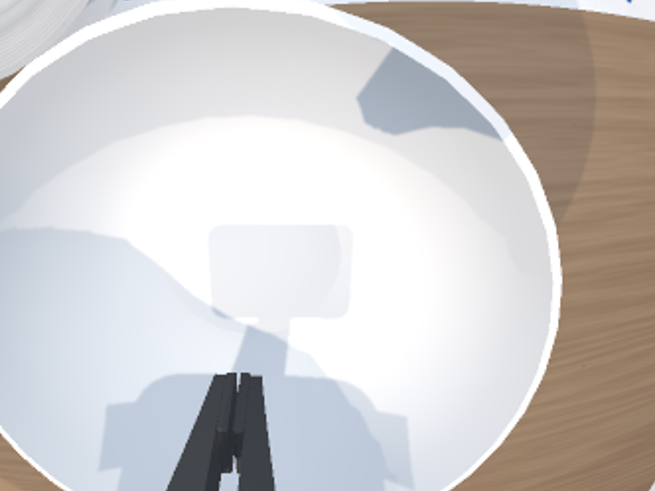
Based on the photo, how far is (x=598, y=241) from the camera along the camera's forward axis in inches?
8.13

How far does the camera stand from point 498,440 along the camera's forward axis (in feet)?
0.45

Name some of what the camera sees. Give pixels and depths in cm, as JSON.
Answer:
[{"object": "bowl", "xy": [253, 255], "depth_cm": 18.9}]

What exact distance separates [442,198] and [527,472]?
0.782ft

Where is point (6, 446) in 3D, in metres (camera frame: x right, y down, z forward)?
(-0.213, 0.136, 0.231)

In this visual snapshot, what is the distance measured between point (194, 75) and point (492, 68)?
118 millimetres

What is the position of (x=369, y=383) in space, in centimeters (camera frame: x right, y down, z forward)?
(1.9, 6.0, 19.2)

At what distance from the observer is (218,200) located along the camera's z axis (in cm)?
17.8

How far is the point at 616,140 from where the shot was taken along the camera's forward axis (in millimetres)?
186

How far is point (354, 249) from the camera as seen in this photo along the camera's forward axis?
19.0cm

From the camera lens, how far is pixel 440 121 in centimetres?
12.1

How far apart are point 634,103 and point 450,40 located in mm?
102

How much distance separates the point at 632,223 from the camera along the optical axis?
0.20 m

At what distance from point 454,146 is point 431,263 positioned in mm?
57

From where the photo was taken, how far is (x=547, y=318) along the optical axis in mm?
121
